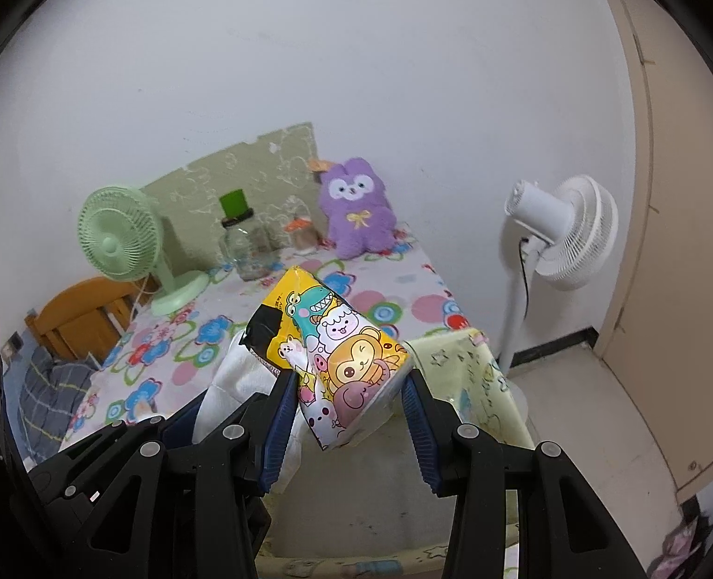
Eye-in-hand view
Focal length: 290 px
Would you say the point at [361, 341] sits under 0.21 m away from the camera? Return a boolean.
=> True
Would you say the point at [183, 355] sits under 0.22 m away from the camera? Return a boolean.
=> False
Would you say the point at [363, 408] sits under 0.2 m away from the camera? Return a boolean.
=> True
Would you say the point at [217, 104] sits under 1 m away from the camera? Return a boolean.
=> True
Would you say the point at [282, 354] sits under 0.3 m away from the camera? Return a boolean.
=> True
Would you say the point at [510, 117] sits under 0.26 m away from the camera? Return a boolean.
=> False
